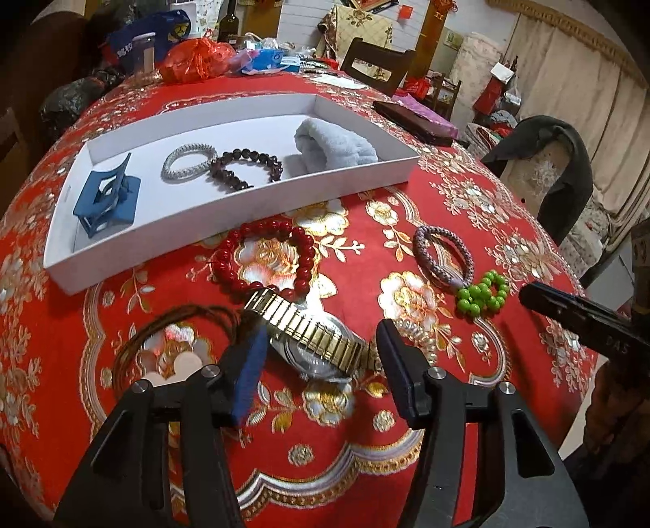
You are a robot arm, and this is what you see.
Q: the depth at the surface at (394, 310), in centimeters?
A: 15.0 cm
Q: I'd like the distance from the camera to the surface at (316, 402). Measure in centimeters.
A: 10.9 cm
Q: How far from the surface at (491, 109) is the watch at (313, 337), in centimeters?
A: 356.2 cm
